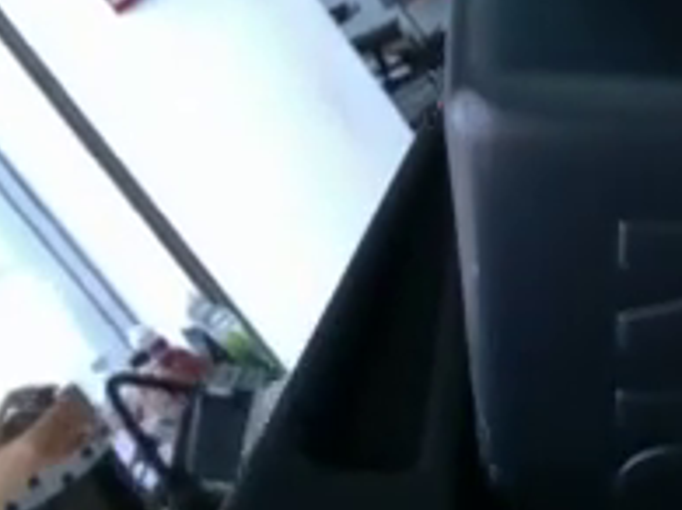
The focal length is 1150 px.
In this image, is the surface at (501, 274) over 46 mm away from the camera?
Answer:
yep
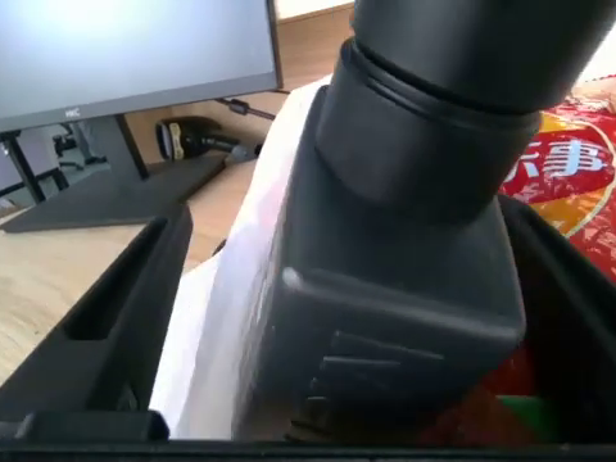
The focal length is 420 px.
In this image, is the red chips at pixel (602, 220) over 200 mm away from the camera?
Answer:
nope
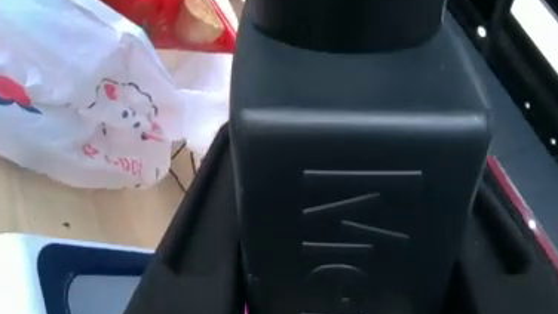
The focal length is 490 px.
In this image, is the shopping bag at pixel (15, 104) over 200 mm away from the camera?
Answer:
yep
